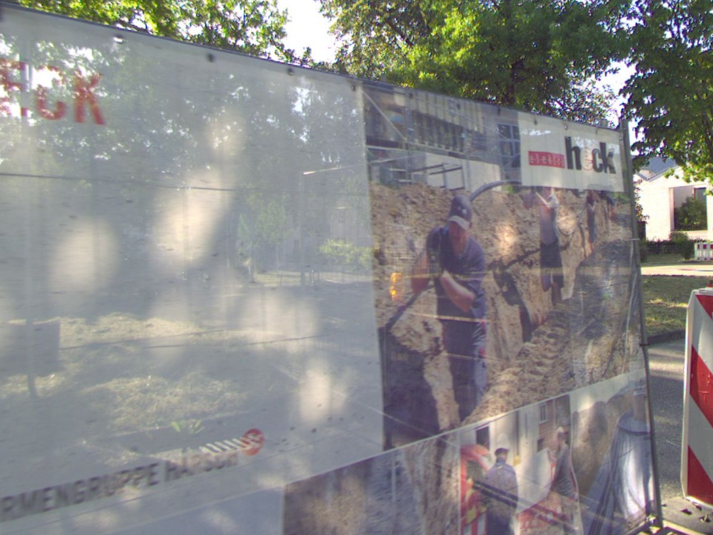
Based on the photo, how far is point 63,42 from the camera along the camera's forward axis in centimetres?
131

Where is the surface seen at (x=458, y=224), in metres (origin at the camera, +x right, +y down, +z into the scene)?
(0.32, -0.13, 2.03)

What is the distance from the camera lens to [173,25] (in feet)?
4.55

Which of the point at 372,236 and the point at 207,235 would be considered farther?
the point at 372,236

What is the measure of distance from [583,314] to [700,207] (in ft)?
197

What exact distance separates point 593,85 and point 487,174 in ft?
85.2

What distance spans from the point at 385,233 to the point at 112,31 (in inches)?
35.5

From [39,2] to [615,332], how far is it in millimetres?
8897

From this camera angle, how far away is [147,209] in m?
1.40

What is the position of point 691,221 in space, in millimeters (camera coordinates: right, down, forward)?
(33124, -4403, 62528)

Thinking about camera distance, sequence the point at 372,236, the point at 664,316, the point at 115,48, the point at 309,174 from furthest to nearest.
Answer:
the point at 664,316 → the point at 372,236 → the point at 309,174 → the point at 115,48

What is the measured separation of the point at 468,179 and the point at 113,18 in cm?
116

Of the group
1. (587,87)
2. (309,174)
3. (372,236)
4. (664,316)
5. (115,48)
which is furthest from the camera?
(587,87)

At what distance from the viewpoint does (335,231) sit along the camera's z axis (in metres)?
1.77

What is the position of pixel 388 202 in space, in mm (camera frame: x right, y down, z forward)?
(101, -197, 2010)

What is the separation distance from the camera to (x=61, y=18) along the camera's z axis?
1.30 metres

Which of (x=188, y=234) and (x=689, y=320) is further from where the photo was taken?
(x=689, y=320)

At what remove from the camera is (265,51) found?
1.64m

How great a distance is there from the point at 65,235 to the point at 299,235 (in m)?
0.62

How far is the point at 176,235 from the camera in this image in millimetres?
1400

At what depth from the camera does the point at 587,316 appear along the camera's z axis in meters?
10.5

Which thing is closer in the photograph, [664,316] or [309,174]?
[309,174]

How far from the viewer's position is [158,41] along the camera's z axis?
4.75ft
